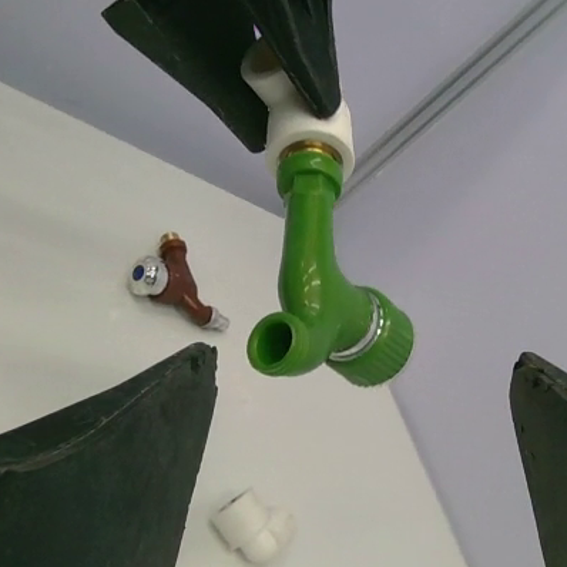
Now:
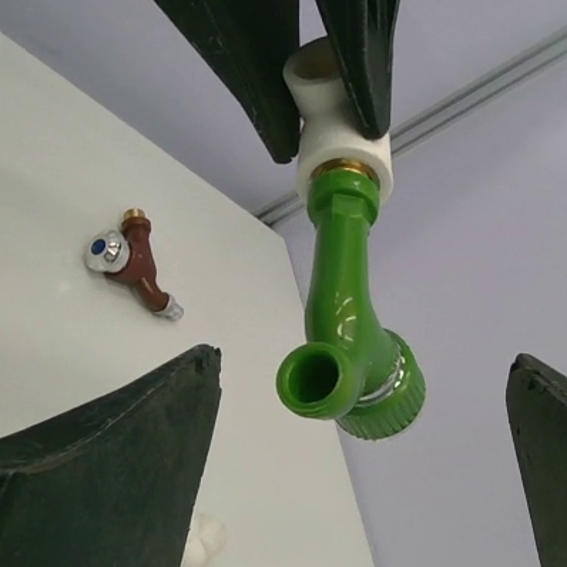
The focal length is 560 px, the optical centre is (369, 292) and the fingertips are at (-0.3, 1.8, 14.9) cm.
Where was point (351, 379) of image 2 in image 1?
[307, 338]
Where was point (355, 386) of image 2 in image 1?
[320, 344]
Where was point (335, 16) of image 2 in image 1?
[262, 15]
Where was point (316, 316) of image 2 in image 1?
[286, 289]
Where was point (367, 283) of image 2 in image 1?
[332, 250]
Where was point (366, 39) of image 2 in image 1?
[295, 30]
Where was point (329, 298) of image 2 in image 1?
[295, 269]
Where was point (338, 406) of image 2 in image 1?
[297, 363]
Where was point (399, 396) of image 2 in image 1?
[381, 344]
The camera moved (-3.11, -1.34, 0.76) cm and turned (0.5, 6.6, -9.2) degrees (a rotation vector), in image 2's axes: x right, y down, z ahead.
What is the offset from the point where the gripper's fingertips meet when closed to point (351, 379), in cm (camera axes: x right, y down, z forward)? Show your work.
Same point in image 1: (307, 338)
Lens distortion: small
Without the rotation = (307, 338) rotated by (-0.5, -6.6, 9.2) degrees = (234, 328)
Disparity in x = 234 - 351 = -117 px
Pixels from centre = 234 - 369 = -135 px
Depth = (focal length × move right - pixels from centre × move ahead) / disparity = (560 × (-3.11) - (-135) × 0.76) / (-117) = (-1741.6 - (-102.6)) / (-117) = -1639 / (-117) = 14.0 cm
Right of the camera = (x - centre x) × depth / focal length = (351 - 369) × 14.0 / 560 = -0.5 cm
Down from the camera = (y - centre y) × depth / focal length = (379 - 292) × 14.0 / 560 = 2.2 cm
Offset = (right, down, depth) - fingertips = (-0.5, 2.2, 14.0) - (-0.3, 1.8, 14.9) = (-0.2, 0.4, -0.9) cm
Between the fingers? yes
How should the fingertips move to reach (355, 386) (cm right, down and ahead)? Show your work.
Same point in image 1: (320, 344)
Lens distortion: small
Without the rotation = (320, 344) rotated by (-0.5, -6.6, 9.2) degrees = (246, 336)
Disparity in x = 246 - 355 = -109 px
Pixels from centre = 246 - 369 = -123 px
Depth = (focal length × move right - pixels from centre × move ahead) / disparity = (560 × (-3.11) - (-123) × 0.76) / (-109) = (-1741.6 - (-93.48)) / (-109) = -1648.12 / (-109) = 15.1 cm
Right of the camera = (x - centre x) × depth / focal length = (355 - 369) × 15.1 / 560 = -0.4 cm
Down from the camera = (y - centre y) × depth / focal length = (386 - 292) × 15.1 / 560 = 2.5 cm
Offset = (right, down, depth) - fingertips = (-0.4, 2.5, 15.1) - (-0.3, 1.8, 14.9) = (-0.1, 0.7, 0.2) cm
Between the fingers? yes
